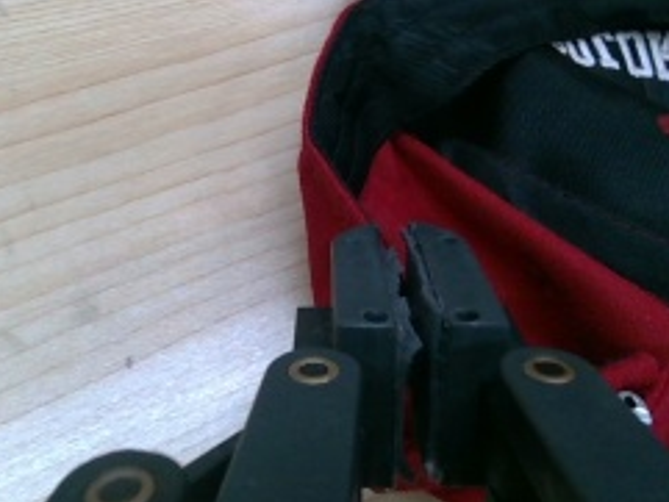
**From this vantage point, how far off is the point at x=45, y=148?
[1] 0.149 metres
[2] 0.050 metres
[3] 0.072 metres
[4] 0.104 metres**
[1] 0.149 metres

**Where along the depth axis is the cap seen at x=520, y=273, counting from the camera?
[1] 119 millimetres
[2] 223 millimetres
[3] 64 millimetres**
[1] 119 millimetres

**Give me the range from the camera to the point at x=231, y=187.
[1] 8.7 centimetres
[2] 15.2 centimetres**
[2] 15.2 centimetres

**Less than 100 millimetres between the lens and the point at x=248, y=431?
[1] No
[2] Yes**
[2] Yes

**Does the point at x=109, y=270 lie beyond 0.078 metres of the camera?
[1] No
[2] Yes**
[2] Yes

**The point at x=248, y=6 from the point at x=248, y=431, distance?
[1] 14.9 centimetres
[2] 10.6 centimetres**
[1] 14.9 centimetres

